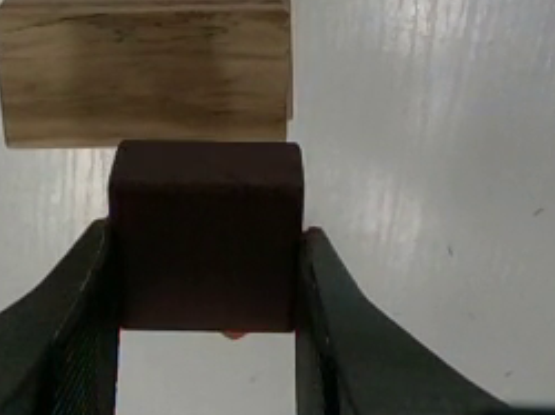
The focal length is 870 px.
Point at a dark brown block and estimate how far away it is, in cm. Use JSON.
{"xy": [209, 216], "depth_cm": 13.2}
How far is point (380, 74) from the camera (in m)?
0.28
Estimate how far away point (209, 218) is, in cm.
13.2
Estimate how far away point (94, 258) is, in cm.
12.5
